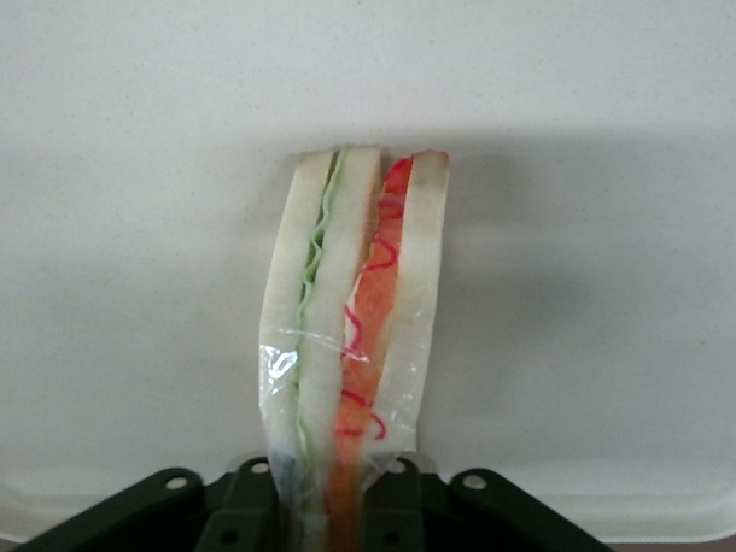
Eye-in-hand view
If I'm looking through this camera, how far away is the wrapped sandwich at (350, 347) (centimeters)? 11.7 centimeters
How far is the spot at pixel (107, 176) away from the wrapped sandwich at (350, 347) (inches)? 4.4 inches
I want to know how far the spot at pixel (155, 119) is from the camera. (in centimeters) 15.7 centimeters
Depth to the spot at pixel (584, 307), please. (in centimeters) 18.0 centimeters
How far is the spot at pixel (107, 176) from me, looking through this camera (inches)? 6.5 inches
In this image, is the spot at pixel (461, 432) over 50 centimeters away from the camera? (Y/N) N
